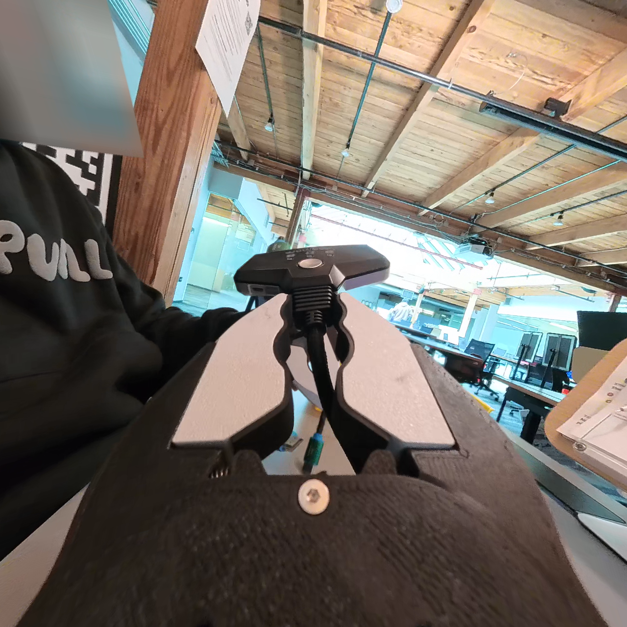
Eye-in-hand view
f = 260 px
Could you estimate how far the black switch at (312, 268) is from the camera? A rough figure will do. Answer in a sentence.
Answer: Looking through the camera, the black switch at (312, 268) is about 16 centimeters away.
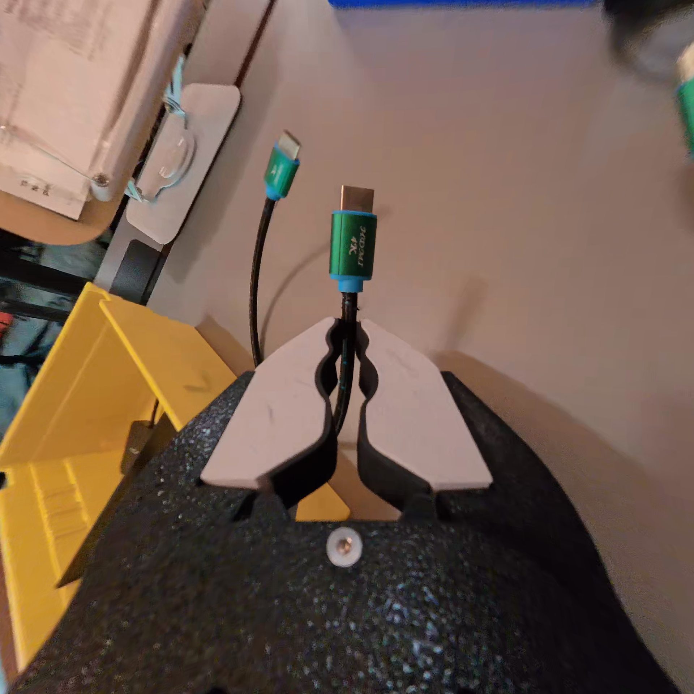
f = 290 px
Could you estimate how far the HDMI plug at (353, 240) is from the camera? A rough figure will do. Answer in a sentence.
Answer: Looking through the camera, the HDMI plug at (353, 240) is about 11 centimeters away.
